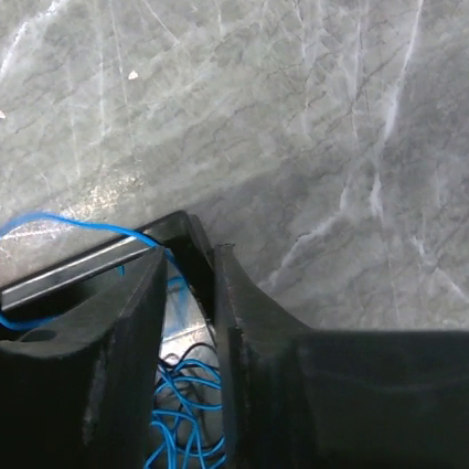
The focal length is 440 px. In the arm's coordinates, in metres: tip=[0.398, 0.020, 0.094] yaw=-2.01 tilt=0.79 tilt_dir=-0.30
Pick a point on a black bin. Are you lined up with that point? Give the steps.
Black bin: at (64, 270)
Spot straight below the gripper: (217, 223)
Gap right in the image: about -0.065 m
Gap up in the image: about -0.017 m
Image right, in the arm's axes = (cos(yaw), sin(yaw)) = (cos(-2.01), sin(-2.01)) = (-0.425, -0.905)
Image up, in the arm's axes = (-sin(yaw), cos(yaw)) = (0.905, -0.425)
Move = gap right * image right + gap up * image up = -0.065 * (-0.425, -0.905) + (-0.017) * (0.905, -0.425) = (0.012, 0.066) m
New position = tip + move = (0.398, 0.020) + (0.012, 0.066) = (0.410, 0.086) m
Length of the move = sqrt(0.012^2 + 0.066^2) = 0.067 m
Lined up (within 0.02 m)? 0.067 >= 0.02, so no
